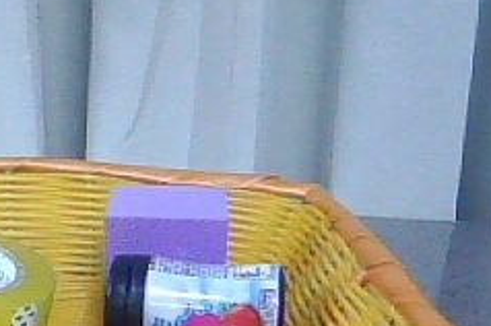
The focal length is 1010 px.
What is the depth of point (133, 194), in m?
0.510
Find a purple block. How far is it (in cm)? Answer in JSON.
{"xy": [172, 221], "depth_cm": 47.5}
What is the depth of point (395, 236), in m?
0.687
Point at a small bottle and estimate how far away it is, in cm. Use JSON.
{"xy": [232, 304], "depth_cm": 43.8}
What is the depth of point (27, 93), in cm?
67.8
